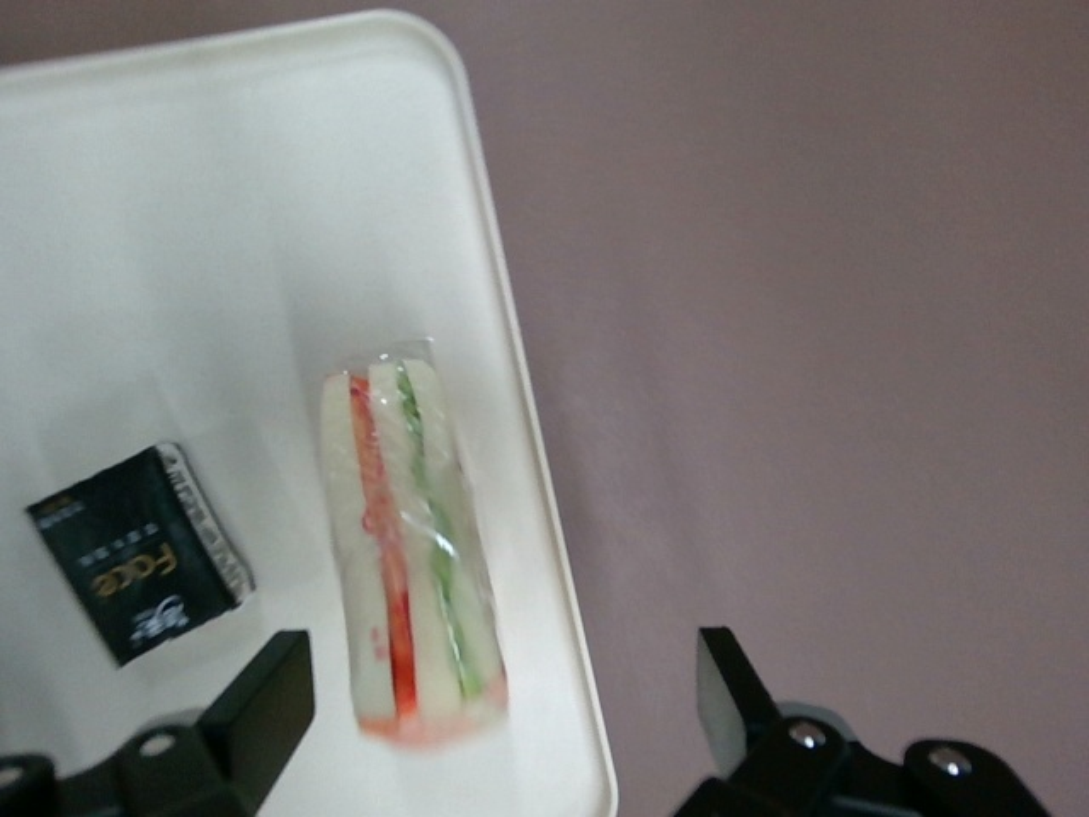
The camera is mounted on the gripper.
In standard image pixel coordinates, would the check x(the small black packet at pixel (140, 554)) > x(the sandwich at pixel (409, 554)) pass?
no
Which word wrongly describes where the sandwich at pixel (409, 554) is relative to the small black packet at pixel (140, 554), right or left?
left
